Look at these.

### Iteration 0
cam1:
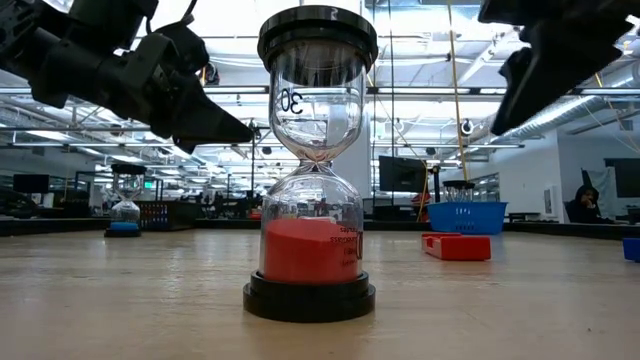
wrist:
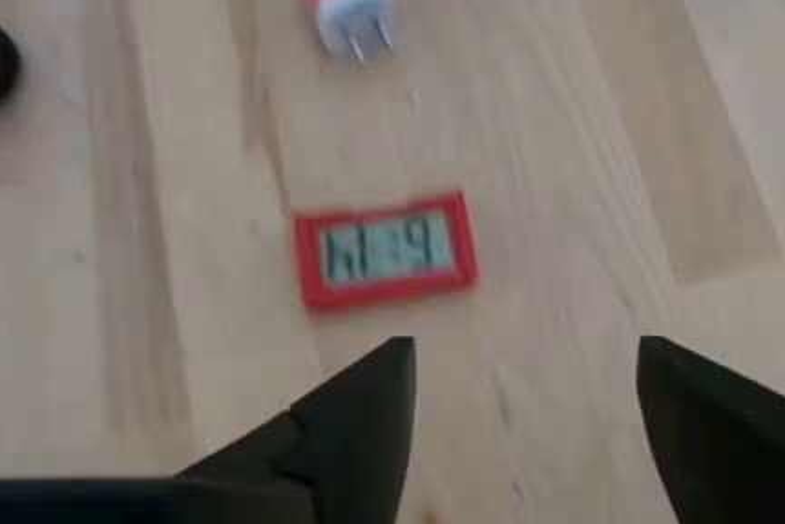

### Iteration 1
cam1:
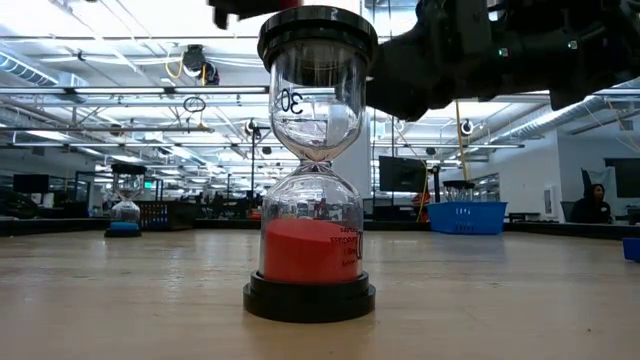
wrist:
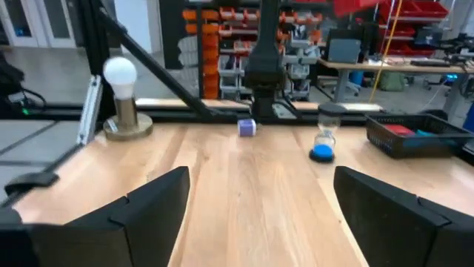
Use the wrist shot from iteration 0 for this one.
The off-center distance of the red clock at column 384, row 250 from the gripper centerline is 4.1 centimetres left.
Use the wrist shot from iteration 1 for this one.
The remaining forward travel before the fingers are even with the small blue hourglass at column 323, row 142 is 30.3 centimetres.
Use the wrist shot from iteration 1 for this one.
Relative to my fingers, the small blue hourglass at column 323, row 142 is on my right.
